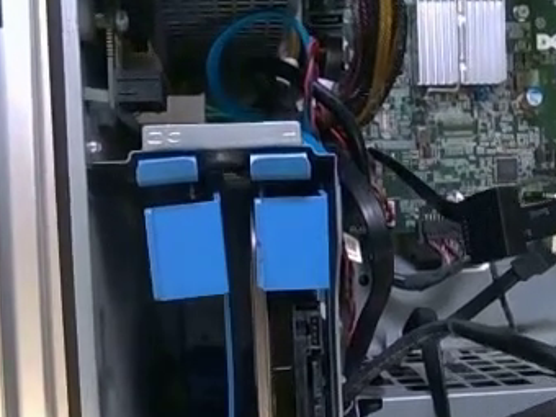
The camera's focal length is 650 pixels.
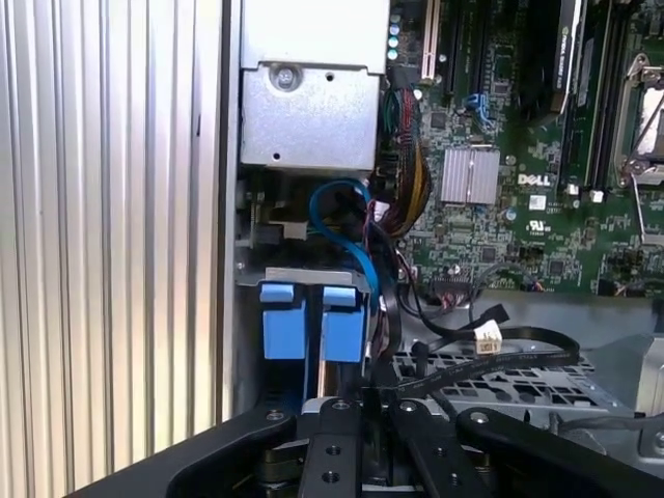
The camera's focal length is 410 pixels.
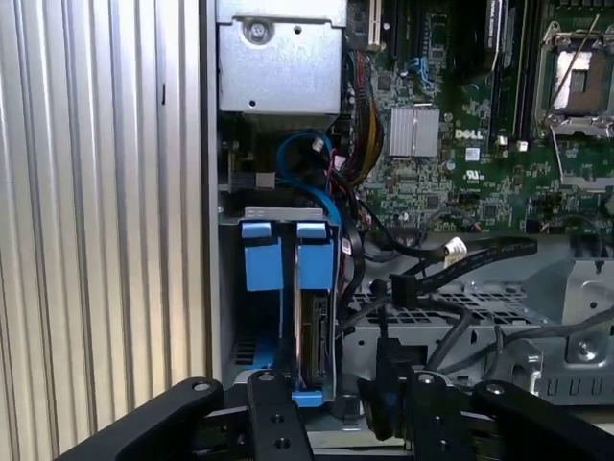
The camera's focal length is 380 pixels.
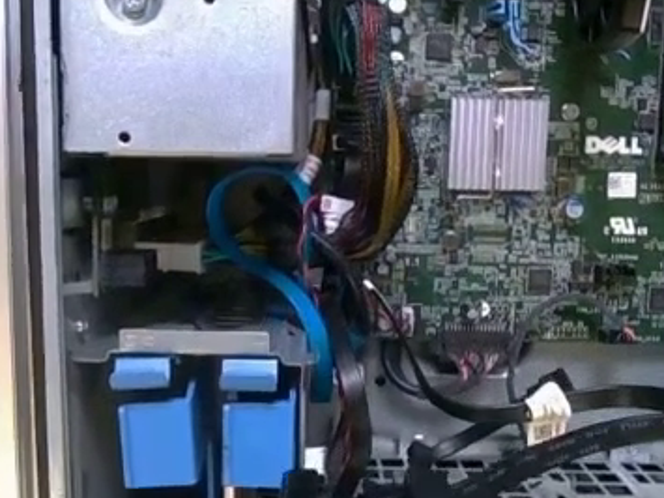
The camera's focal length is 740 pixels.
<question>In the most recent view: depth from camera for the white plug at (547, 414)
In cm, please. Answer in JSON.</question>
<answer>{"result_cm": 23.2}</answer>
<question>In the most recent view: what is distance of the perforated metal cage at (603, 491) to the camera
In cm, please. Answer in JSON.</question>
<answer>{"result_cm": 33.2}</answer>
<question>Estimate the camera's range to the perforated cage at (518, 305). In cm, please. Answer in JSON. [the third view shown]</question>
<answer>{"result_cm": 34.1}</answer>
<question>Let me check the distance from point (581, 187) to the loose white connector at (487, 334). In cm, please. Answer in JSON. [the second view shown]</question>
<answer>{"result_cm": 13.5}</answer>
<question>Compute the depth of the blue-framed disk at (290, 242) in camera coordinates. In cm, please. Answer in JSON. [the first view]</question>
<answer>{"result_cm": 18.2}</answer>
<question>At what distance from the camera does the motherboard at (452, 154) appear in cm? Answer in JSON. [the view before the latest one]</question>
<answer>{"result_cm": 35.0}</answer>
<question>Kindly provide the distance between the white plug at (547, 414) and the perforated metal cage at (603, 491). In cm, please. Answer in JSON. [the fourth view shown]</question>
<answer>{"result_cm": 12.7}</answer>
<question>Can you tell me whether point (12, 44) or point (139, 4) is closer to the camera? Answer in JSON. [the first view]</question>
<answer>{"result": "point (139, 4)"}</answer>
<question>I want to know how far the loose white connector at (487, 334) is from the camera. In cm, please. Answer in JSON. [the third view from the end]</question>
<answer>{"result_cm": 32.3}</answer>
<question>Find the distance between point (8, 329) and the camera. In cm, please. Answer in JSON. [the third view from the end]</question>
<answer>{"result_cm": 37.5}</answer>
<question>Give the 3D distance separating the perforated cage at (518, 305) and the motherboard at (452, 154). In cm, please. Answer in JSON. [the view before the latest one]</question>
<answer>{"result_cm": 15.1}</answer>
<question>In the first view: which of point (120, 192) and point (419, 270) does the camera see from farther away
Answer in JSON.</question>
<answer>{"result": "point (419, 270)"}</answer>
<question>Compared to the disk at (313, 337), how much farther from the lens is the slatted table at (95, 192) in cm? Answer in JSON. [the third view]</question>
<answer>{"result_cm": 11.9}</answer>
